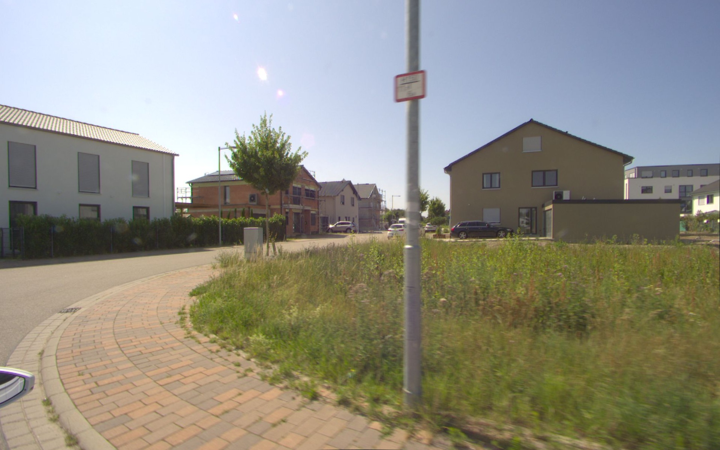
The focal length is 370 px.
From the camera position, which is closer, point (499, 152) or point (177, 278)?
point (177, 278)

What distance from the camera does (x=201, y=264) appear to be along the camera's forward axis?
1528cm

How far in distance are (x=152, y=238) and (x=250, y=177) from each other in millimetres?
8449

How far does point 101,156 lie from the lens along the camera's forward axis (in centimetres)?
2081

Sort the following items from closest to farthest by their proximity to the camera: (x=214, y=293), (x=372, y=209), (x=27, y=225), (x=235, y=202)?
(x=214, y=293), (x=27, y=225), (x=235, y=202), (x=372, y=209)

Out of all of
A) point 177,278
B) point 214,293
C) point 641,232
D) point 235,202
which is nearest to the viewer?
point 214,293

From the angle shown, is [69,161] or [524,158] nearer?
[69,161]

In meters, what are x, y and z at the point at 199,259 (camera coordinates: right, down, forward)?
(-7.36, 1.21, 16.82)

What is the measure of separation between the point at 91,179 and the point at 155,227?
416 cm

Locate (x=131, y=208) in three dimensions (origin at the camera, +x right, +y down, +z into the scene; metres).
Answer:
(-13.88, -1.37, 22.28)

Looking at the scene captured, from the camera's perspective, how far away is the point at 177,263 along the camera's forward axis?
49.9 feet

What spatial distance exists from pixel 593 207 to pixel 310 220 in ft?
93.4

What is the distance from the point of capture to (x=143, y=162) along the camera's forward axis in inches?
907

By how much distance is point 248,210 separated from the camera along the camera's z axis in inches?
1384

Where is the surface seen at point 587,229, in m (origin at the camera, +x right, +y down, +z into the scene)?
(14.78, -0.14, 23.96)

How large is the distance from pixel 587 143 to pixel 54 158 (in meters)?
35.1

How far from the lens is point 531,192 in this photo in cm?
3017

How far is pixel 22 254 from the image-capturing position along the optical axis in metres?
15.4

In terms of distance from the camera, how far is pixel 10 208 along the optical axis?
17.3 m

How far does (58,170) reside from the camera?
19.0 meters

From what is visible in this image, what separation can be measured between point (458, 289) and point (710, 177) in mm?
93690

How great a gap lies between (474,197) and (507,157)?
410 centimetres

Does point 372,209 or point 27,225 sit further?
point 372,209
